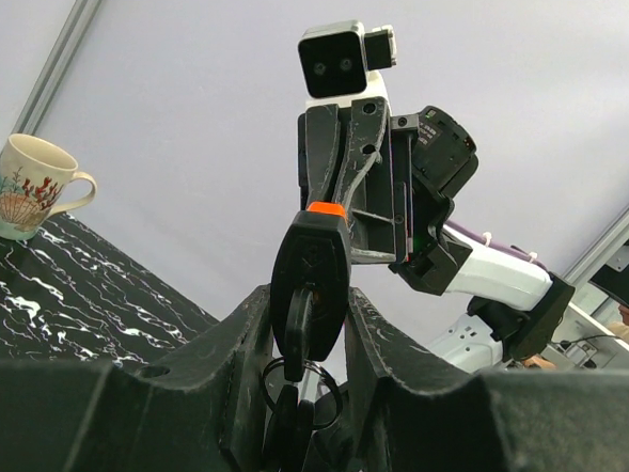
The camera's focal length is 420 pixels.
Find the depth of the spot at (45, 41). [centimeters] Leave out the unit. 75.7
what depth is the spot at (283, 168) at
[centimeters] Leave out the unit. 79.6
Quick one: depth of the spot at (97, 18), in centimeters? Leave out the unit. 78.1
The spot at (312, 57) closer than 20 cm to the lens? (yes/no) No.
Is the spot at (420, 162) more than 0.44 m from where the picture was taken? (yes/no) No.
